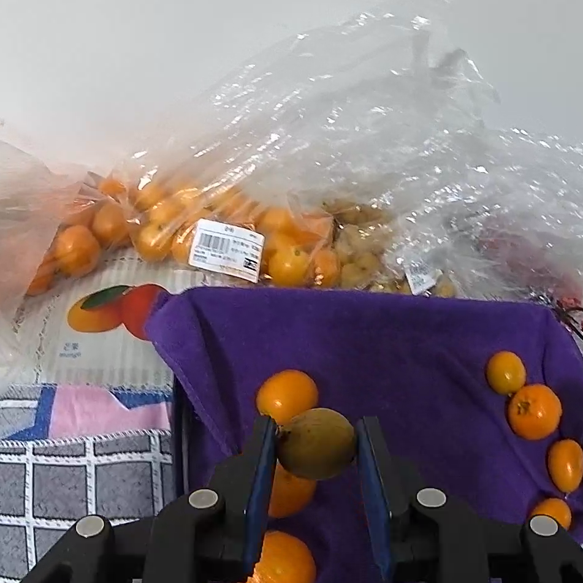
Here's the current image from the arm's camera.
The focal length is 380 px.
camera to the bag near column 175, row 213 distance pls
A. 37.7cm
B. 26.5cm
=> B
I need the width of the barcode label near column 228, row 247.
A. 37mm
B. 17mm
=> A
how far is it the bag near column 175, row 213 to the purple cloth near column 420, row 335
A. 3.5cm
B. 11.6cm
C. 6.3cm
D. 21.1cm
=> D
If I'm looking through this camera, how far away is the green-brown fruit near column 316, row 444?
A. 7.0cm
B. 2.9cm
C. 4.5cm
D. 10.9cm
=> D
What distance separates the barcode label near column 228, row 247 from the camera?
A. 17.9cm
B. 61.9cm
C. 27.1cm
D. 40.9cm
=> C
